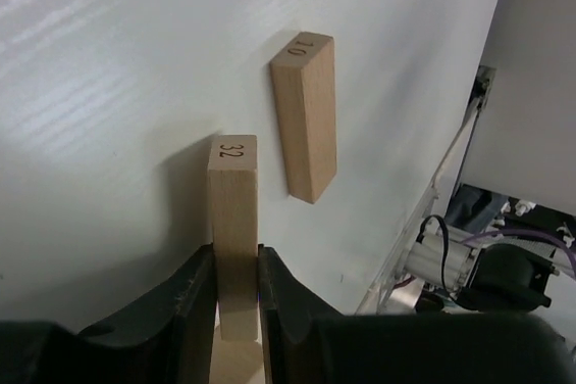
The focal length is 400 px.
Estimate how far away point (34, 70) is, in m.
0.080
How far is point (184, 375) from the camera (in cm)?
8.6
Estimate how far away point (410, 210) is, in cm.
52.9
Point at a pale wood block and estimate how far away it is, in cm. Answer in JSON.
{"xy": [303, 75], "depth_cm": 14.4}
